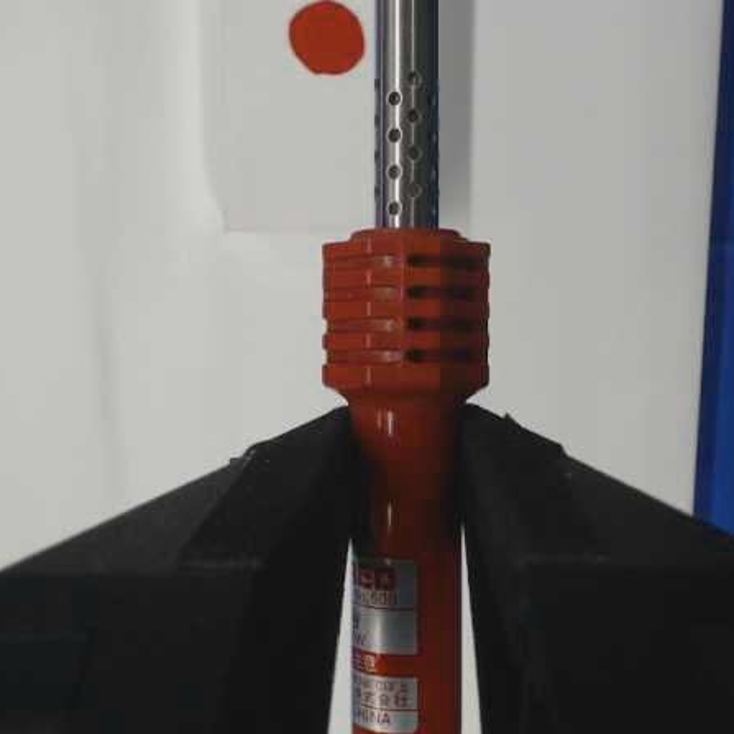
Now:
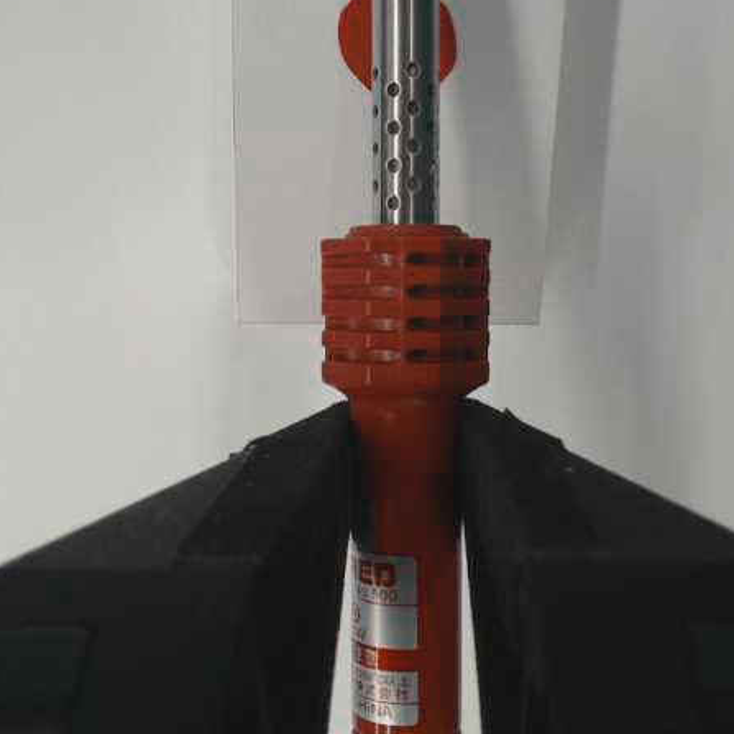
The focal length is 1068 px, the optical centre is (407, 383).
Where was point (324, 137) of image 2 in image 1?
[283, 104]
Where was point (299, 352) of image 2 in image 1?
[268, 263]
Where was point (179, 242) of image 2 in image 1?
[182, 183]
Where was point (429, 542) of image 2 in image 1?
moved
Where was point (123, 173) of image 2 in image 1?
[144, 134]
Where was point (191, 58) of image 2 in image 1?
[191, 54]
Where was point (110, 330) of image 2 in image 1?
[132, 249]
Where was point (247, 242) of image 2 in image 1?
[230, 177]
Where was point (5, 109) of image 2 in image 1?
[63, 90]
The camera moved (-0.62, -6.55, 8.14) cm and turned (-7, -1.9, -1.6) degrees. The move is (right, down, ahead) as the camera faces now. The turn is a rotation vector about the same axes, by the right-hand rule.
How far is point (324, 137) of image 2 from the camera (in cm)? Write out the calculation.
Match in image 1: (283, 104)
Lens distortion: small
With the camera's turn undone = (283, 104) rotated by (7, 1.9, 1.6) degrees = (324, -43)
Shift in y = -43 - 137 = -180 px
Pixels from centre = -43 - 383 = -426 px
Depth = (focal length * move down - pixels from centre * move ahead) / shift = (1068 * (-6.55) - (-426) * 8.14) / (-180) = (-6995.4 - (-3467.64)) / (-180) = -3527.76 / (-180) = 19.6 cm
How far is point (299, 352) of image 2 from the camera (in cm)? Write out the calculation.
Match in image 1: (268, 263)
Lens distortion: small
With the camera's turn undone = (268, 263) rotated by (7, 1.9, 1.6) degrees = (307, 126)
Shift in y = 126 - 352 = -226 px
Pixels from centre = 126 - 383 = -257 px
Depth = (focal length * move down - pixels from centre * move ahead) / shift = (1068 * (-6.55) - (-257) * 8.14) / (-226) = (-6995.4 - (-2091.98)) / (-226) = -4903.42 / (-226) = 21.7 cm
